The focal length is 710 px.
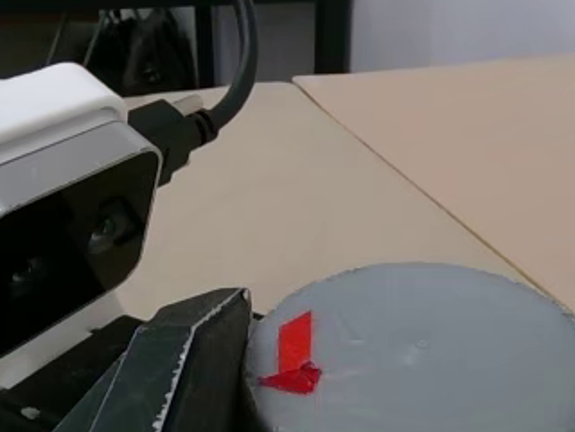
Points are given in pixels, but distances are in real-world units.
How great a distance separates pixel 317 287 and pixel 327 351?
0.02 metres

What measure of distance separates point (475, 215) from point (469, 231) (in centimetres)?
1.7

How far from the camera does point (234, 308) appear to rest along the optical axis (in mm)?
94

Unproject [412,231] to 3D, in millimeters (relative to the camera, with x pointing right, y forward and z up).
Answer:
(80, 449, -10)

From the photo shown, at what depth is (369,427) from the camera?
79 millimetres

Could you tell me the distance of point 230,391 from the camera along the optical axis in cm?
8.9

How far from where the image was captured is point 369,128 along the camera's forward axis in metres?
0.60

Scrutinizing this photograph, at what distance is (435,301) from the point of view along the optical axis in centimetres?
10.0

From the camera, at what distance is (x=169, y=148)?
172mm

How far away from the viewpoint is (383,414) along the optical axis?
0.08 meters

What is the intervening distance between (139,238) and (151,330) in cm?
8.3

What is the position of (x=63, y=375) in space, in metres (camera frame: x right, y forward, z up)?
(-0.050, 0.164, -0.036)

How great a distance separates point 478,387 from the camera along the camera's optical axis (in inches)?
3.27

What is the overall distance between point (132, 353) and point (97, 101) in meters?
0.08

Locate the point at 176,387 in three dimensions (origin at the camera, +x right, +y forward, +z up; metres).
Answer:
(-0.011, 0.070, -0.017)

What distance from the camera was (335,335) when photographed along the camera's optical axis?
94 millimetres
